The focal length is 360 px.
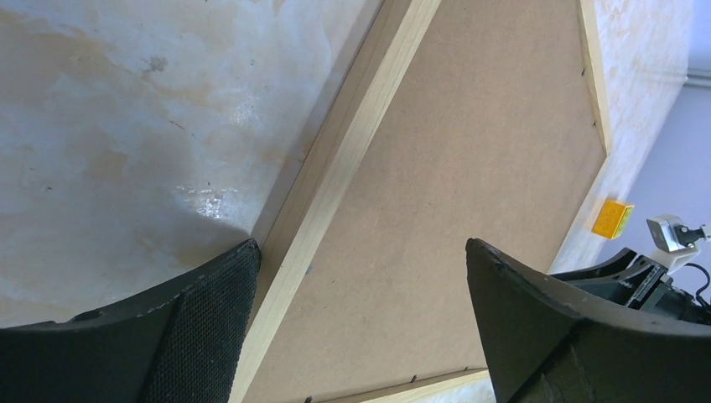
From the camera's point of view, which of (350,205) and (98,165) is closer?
(98,165)

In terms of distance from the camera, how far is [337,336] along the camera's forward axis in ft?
0.69

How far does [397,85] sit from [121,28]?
0.352 ft

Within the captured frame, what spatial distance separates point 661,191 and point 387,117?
0.90 metres

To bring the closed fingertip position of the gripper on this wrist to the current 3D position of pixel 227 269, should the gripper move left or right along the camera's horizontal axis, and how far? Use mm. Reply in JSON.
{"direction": "left", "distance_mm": 42}

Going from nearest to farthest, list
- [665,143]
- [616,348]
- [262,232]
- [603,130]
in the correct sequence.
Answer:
[616,348]
[262,232]
[603,130]
[665,143]

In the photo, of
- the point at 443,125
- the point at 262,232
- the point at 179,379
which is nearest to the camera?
the point at 179,379

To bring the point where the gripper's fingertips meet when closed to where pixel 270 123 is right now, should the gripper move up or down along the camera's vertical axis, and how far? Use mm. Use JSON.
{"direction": "up", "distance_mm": 48}

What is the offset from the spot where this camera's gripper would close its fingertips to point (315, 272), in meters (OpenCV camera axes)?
(-0.022, 0.015, 0.028)

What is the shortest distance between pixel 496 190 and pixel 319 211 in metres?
0.19

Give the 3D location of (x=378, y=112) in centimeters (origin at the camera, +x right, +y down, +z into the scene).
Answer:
(0.8, -4.0, 16.3)

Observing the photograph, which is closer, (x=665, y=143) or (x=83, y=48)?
(x=83, y=48)

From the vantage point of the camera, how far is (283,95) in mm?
134

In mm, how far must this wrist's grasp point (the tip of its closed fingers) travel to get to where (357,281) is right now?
61

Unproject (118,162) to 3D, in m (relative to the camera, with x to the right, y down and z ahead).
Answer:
(-0.071, -0.011, 0.105)

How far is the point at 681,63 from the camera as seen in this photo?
65.6 cm

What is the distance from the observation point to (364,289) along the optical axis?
21.2 centimetres

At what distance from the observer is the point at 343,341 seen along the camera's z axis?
0.21 m

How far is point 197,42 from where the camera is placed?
10.8cm

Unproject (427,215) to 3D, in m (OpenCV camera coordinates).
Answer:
(0.042, 0.009, 0.233)

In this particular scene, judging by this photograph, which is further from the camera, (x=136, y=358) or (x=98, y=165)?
(x=98, y=165)

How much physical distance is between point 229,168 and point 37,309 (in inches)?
2.71

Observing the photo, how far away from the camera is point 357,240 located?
19.2 cm

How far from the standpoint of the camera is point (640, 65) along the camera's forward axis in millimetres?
465

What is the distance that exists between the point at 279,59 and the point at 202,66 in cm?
2.7

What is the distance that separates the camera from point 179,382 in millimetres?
84

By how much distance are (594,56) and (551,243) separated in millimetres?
245
